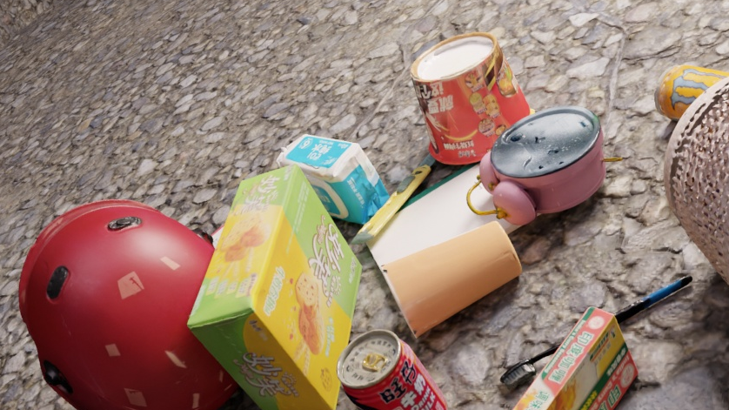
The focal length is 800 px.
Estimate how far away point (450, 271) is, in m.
0.738
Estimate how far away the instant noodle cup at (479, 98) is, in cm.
95.1
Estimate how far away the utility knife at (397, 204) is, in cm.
95.6
